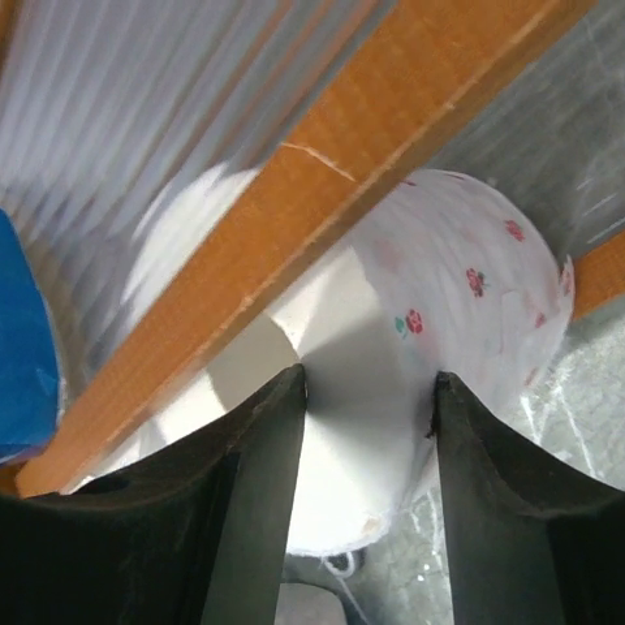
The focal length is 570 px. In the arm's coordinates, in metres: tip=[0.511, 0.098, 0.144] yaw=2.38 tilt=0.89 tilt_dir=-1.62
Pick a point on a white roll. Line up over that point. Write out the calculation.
White roll: pixel (435, 293)
Where the gripper would land: (368, 380)
Offset right in the image: about 0.009 m
Offset up in the image: about 0.021 m
Image right, in the arm's axes = (cos(yaw), sin(yaw)) = (cos(2.38), sin(2.38)) = (-0.724, 0.690)
Image up, in the arm's axes = (-sin(yaw), cos(yaw)) = (-0.690, -0.724)
Move = offset right * image right + offset up * image up = 0.009 * (-0.724, 0.690) + 0.021 * (-0.690, -0.724) = (-0.021, -0.009) m
Target = tip + move = (0.511, 0.098) + (-0.021, -0.009) = (0.490, 0.089) m
Distance to move = sqrt((-0.021)^2 + (-0.009)^2) = 0.023 m
Already lined up (within 0.02 m)? 0.023 >= 0.02, so no
